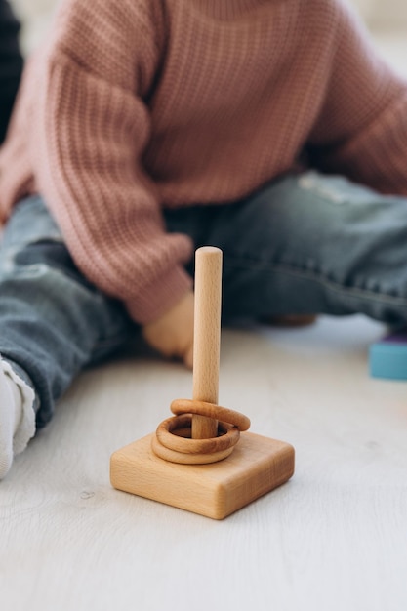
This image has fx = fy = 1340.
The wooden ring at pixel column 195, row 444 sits 77.4 centimeters from the camera.
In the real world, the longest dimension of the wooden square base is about 10.6 centimeters.
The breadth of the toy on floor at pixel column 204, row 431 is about 10.3 centimeters.
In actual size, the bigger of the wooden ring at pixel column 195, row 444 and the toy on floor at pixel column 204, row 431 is the toy on floor.
